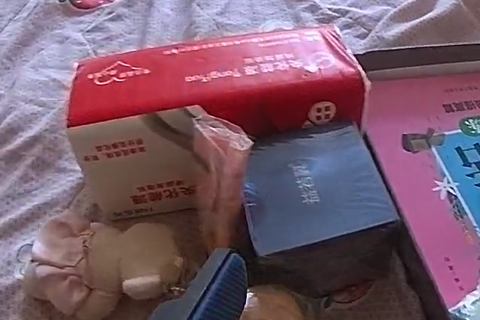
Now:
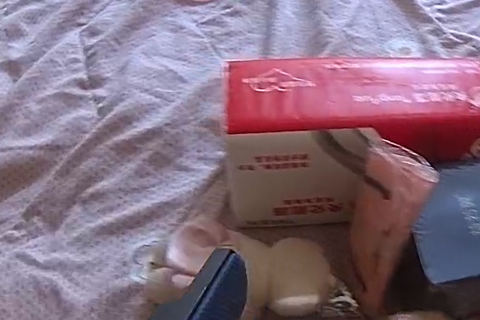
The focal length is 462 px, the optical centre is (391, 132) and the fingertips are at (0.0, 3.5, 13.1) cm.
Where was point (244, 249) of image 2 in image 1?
[97, 237]
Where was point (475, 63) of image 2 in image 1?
[319, 30]
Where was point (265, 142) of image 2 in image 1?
[101, 131]
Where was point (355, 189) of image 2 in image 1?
[191, 169]
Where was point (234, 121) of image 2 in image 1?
[73, 115]
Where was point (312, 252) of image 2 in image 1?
[160, 235]
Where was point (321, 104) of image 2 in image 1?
[153, 89]
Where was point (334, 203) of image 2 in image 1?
[184, 186]
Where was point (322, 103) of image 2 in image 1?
[154, 88]
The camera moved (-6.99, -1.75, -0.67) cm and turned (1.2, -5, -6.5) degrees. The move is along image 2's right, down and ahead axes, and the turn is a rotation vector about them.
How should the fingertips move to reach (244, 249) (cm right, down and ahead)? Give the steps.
Same point in image 1: (97, 237)
Lens distortion: too large to triangulate
Depth ≈ 22.7 cm
Right of the camera ≈ -7.7 cm
Down from the camera ≈ 6.1 cm
Offset = (right, down, depth) − fingertips = (-7.7, 6.1, 22.7) − (0.0, 3.5, 13.1) = (-7.7, 2.6, 9.6) cm
Between the fingers? no
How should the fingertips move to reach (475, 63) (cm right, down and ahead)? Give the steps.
Same point in image 1: (319, 30)
Lens distortion: small
Without the rotation = (319, 30) rotated by (-1.2, 5, 6.5) degrees = (371, 36)
Disparity in x = 371 − 475 = -104 px
Pixels from centre = 371 − 391 = -20 px
Depth = (focal length × move right − pixels from centre × move ahead) ÷ disparity = (462 × (-6.99) − (-20) × (-0.67)) ÷ (-104) = (-3229.38 − 13.4) ÷ (-104) = -3242.78 ÷ (-104) = 31.2 cm
Right of the camera = (x − centre x) × depth ÷ focal length = (475 − 391) × 31.2 ÷ 462 = 5.7 cm
Down from the camera = (y − centre y) × depth ÷ focal length = (63 − 132) × 31.2 ÷ 462 = -4.7 cm
Offset = (right, down, depth) − fingertips = (5.7, -4.7, 31.2) − (0.0, 3.5, 13.1) = (5.7, -8.2, 18.1) cm
Between the fingers? no
